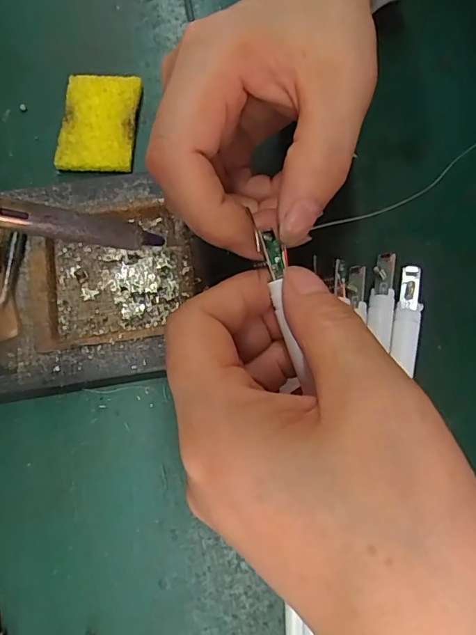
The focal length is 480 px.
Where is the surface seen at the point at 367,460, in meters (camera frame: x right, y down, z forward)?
(0.030, 0.033, 0.111)

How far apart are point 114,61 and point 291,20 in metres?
0.149

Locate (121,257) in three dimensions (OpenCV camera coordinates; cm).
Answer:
(-5.7, -2.9, 23.3)

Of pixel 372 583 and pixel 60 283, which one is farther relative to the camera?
pixel 60 283

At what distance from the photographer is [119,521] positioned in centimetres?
20.7

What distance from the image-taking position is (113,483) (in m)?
0.211

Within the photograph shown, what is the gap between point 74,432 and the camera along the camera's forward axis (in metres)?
0.217

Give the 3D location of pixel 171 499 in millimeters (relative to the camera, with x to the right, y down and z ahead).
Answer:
(-29, 80, 209)

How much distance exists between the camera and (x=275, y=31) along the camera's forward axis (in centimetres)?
15.8

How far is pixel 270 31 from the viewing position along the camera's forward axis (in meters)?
0.157

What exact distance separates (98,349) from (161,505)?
7.4cm

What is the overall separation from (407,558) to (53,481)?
0.529ft

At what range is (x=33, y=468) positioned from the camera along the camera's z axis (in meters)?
0.212

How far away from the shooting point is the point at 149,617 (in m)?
0.197

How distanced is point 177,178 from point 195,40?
45 mm

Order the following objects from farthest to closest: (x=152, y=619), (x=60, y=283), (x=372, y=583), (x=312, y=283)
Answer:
(x=60, y=283) → (x=152, y=619) → (x=312, y=283) → (x=372, y=583)

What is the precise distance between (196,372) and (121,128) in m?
0.172

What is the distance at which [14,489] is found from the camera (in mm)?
210

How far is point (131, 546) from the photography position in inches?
8.04

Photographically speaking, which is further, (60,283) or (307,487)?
(60,283)

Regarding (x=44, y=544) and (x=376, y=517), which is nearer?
(x=376, y=517)

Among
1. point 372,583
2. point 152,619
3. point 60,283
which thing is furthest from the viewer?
point 60,283

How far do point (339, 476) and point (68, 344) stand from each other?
0.146 m
